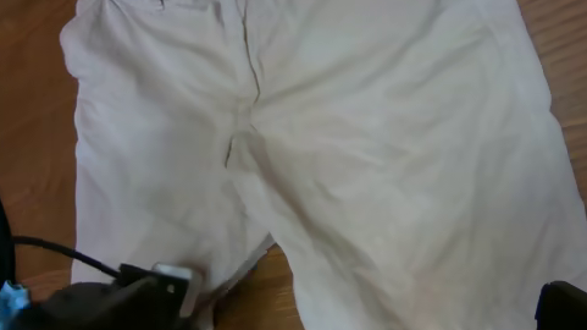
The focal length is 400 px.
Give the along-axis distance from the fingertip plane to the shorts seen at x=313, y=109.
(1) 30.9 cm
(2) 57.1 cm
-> 1
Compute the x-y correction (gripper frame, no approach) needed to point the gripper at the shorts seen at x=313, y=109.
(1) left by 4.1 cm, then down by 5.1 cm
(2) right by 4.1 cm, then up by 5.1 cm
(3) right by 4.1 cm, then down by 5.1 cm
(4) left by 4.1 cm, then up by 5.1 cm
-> 1
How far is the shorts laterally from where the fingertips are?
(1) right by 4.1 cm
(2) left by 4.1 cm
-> 2
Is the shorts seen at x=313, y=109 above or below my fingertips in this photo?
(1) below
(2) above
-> 2
